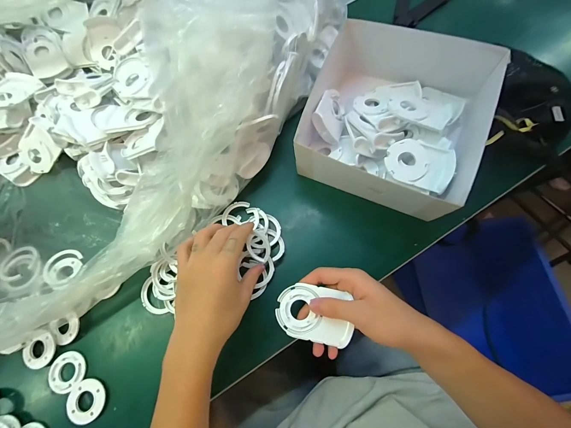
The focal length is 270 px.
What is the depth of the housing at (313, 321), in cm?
29.4
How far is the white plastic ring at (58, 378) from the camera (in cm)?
32.8
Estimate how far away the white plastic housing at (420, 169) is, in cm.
33.5
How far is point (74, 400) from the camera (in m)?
0.310
